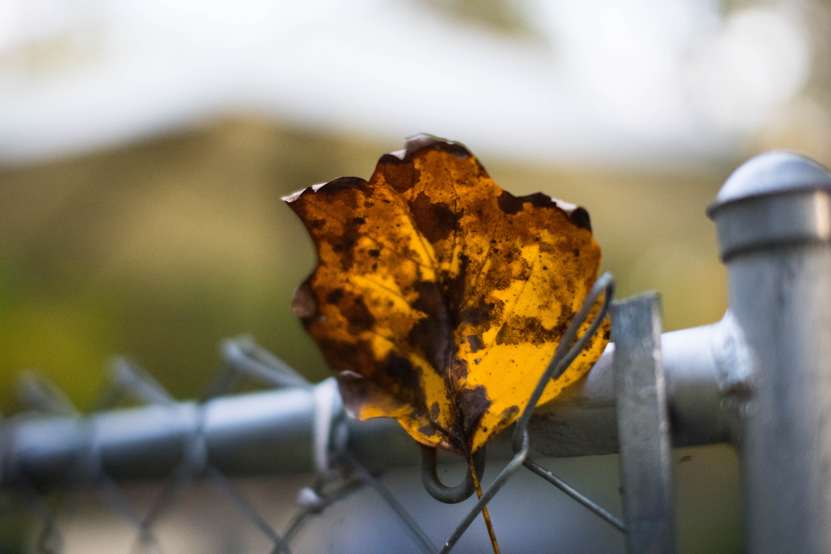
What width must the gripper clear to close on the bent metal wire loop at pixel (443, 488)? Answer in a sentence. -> I'd put it at 2.2 cm.
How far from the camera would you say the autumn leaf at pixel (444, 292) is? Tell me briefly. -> Somewhere near 22.5 cm.
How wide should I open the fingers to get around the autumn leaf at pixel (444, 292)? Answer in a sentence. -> It's about 9.9 cm across.
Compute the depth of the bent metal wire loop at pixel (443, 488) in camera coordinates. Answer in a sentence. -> It's 23.4 cm away.
